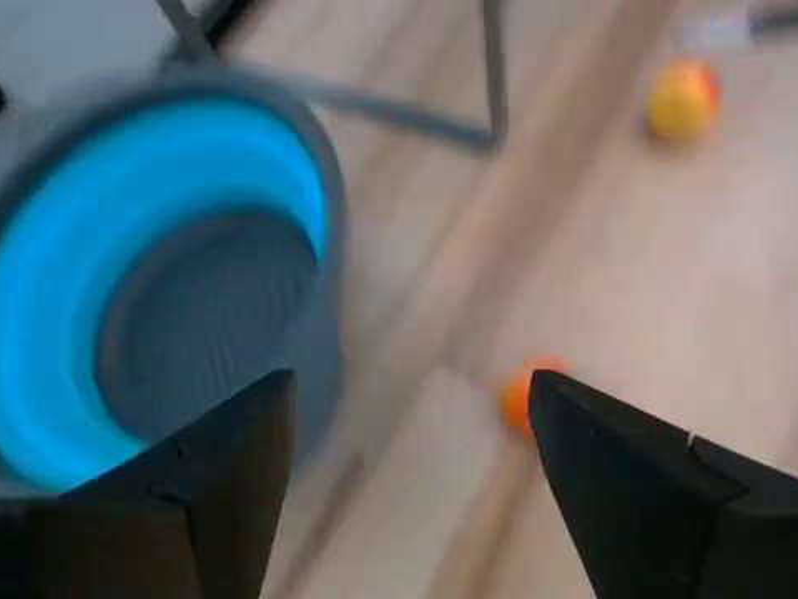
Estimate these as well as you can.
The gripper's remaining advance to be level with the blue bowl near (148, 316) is 18.3 cm.
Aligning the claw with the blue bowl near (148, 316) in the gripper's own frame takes 13.4 cm to the left and 5.3 cm down.
